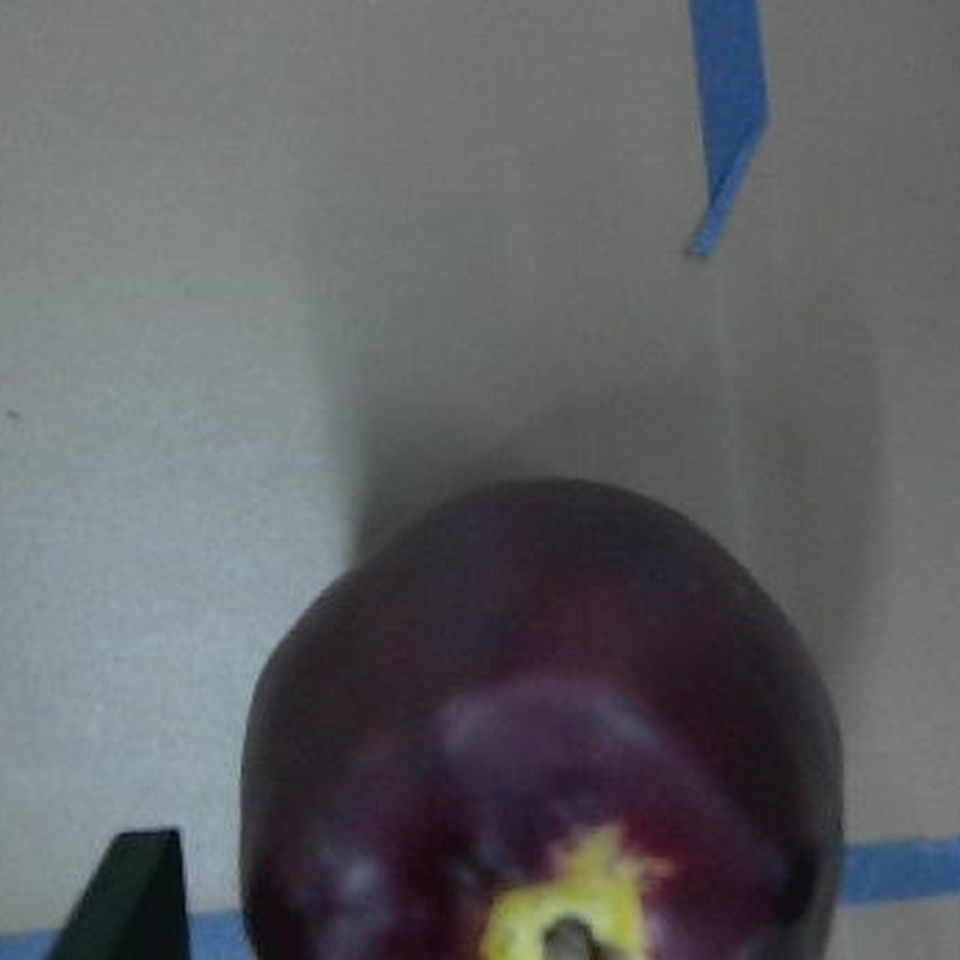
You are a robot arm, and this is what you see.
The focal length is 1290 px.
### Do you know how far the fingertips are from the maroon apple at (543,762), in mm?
Approximately 37 mm.

